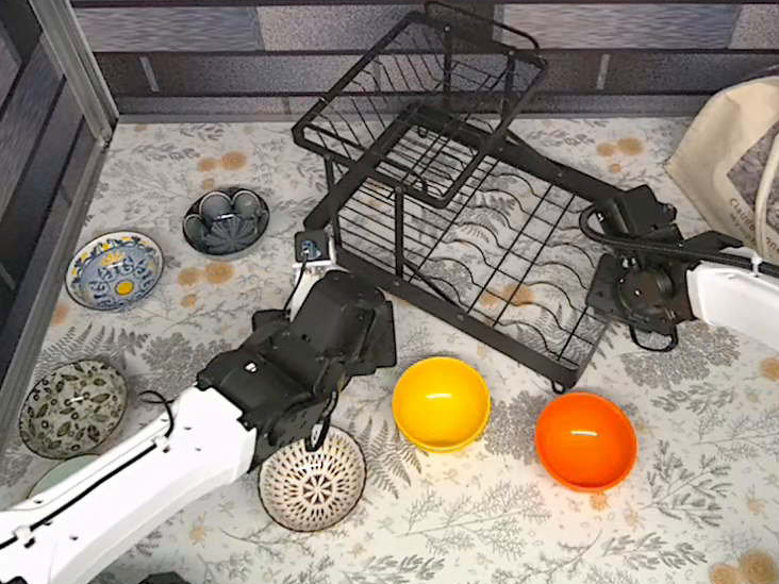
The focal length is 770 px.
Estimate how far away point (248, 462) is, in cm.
57.1
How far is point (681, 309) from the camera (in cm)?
68.5
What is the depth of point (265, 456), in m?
0.597
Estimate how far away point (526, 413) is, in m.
0.926
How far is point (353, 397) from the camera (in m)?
0.941
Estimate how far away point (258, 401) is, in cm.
57.3
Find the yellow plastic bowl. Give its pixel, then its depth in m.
(440, 404), 0.904 m
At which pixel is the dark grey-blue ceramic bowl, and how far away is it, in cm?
(221, 220), 107.8 cm
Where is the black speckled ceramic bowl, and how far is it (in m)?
(86, 401), 0.920 m
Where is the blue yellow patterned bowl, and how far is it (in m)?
(116, 269), 1.041 m
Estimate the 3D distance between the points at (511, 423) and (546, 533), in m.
0.127
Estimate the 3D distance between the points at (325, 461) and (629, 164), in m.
0.626
